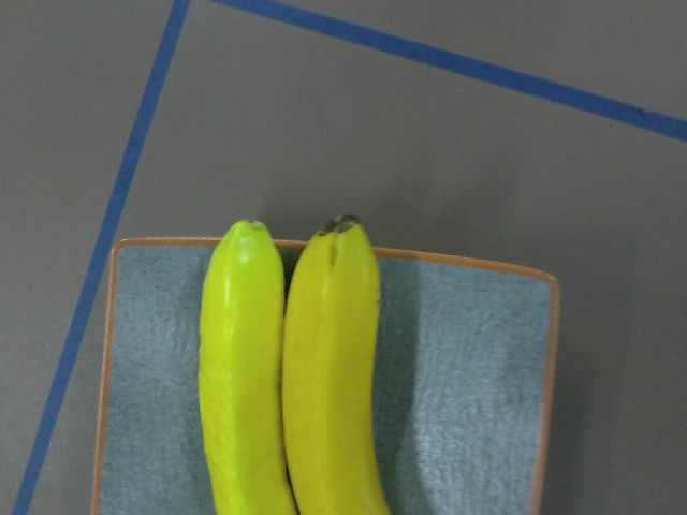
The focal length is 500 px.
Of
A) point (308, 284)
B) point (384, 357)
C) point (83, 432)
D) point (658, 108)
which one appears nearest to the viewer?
point (308, 284)

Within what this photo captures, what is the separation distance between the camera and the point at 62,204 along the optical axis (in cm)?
31.2

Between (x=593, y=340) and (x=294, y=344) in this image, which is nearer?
(x=294, y=344)

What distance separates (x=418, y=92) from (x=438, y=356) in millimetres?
154

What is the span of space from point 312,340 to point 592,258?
174 mm

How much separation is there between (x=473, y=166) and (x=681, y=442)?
191 mm

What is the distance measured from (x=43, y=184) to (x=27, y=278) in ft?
0.20

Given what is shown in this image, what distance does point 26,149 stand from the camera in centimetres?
31.5

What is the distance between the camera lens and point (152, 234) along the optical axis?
0.31m

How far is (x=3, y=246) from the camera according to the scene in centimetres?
31.7

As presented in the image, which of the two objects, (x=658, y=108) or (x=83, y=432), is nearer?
(x=658, y=108)

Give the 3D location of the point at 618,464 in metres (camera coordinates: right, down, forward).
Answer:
(0.154, 0.114, 0.277)

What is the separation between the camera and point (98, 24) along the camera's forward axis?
309 millimetres

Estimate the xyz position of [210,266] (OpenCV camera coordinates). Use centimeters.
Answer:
(-5.7, 0.3, 21.4)

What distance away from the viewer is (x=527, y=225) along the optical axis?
281 mm

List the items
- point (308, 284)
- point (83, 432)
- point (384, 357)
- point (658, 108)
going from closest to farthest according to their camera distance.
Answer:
point (308, 284) < point (384, 357) < point (658, 108) < point (83, 432)

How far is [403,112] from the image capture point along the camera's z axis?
28.9 cm

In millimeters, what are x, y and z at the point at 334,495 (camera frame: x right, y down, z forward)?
(-4, 94, 198)

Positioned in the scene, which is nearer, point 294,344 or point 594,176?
point 294,344

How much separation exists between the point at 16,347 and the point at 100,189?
0.11 m

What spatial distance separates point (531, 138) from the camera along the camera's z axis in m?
0.28

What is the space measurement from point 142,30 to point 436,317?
24.9 centimetres

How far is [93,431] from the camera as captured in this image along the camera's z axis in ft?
1.01
